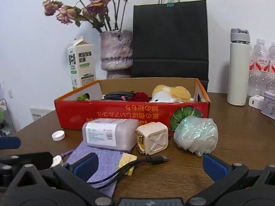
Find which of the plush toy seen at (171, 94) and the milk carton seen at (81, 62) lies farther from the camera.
The milk carton
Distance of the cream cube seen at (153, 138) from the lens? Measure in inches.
9.7 in
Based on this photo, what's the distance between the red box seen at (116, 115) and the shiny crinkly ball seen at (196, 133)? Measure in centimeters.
15.2 cm
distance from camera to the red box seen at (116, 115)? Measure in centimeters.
29.8 cm
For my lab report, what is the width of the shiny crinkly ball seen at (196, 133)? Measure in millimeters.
66 mm
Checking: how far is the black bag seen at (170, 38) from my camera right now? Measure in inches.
18.5 in
